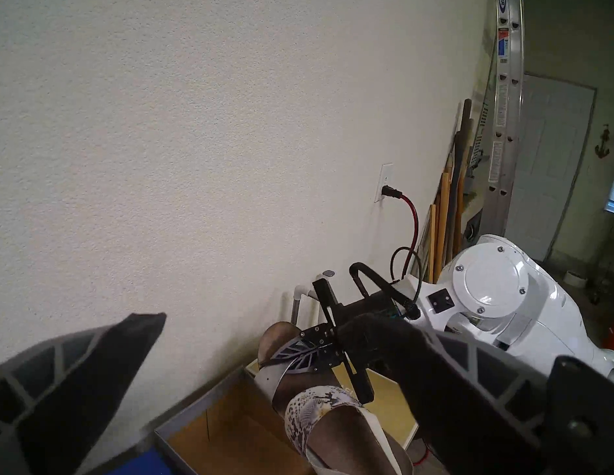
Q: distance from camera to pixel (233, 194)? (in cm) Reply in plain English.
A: Maybe 46cm.
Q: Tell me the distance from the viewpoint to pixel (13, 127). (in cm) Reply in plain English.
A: 21cm, roughly.
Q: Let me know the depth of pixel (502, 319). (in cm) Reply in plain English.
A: I'd say 31cm.
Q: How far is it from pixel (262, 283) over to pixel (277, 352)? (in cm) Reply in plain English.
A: Just about 23cm.
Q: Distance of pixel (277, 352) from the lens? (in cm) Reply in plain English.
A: Maybe 38cm.
